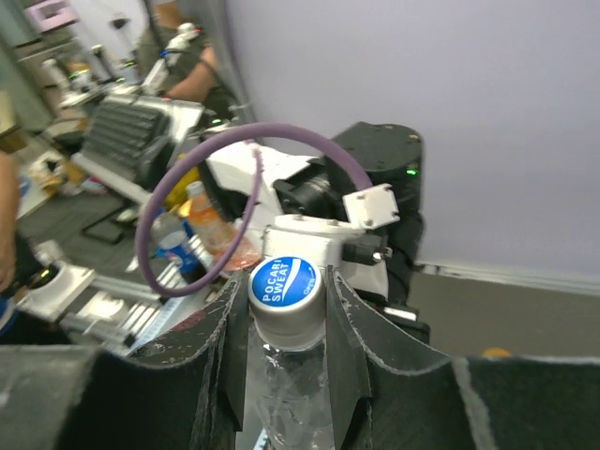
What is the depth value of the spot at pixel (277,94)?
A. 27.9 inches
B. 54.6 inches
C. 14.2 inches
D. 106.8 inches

A.

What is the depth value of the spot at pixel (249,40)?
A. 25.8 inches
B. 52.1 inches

A.

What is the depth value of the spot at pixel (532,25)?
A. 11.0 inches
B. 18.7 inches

B.

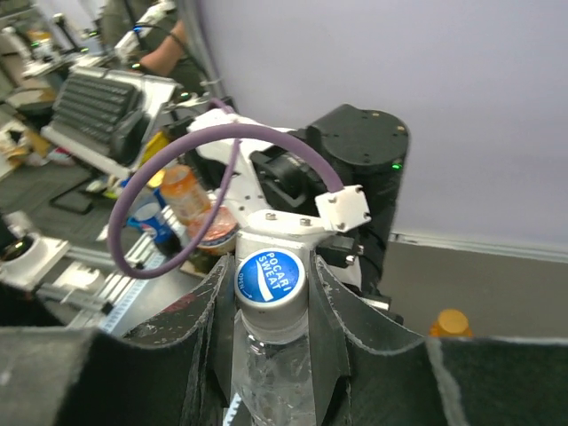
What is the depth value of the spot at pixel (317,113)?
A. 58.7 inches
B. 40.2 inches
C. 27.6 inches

C.

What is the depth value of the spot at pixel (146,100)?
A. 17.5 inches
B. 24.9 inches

B.

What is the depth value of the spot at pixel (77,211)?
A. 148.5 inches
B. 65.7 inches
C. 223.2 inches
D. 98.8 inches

D.

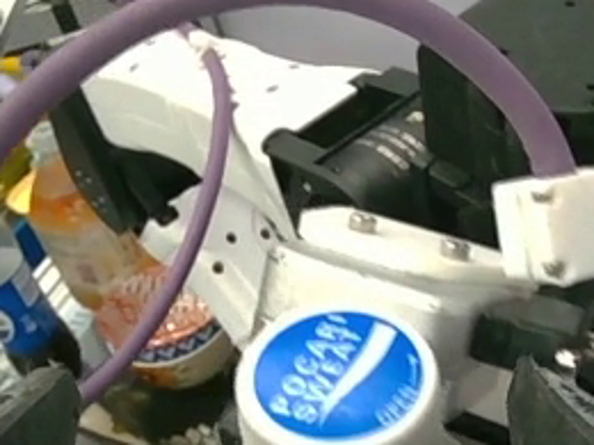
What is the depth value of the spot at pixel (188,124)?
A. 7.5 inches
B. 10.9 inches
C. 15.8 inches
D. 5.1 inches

C.

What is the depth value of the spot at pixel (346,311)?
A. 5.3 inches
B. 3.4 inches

A.

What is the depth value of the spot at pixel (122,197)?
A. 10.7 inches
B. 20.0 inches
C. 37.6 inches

B.

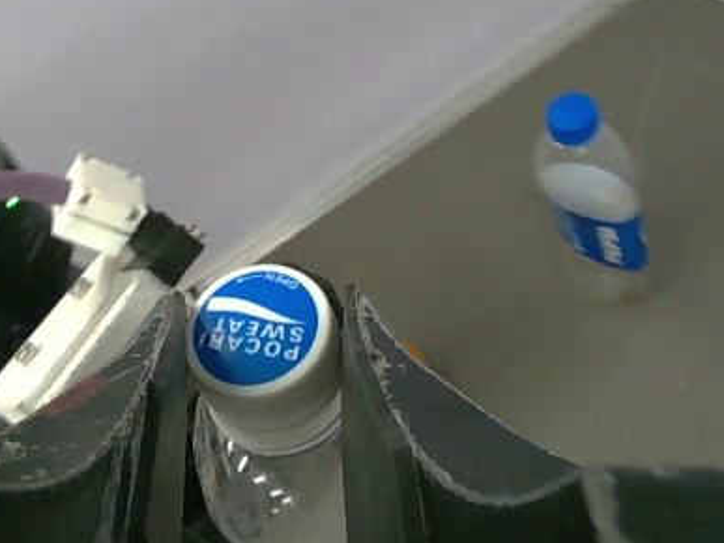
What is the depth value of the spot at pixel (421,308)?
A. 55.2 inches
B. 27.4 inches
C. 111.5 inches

B.

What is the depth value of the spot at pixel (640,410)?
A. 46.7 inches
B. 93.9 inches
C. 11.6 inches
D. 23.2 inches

D.

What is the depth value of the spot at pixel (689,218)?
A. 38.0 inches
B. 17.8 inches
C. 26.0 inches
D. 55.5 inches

C.

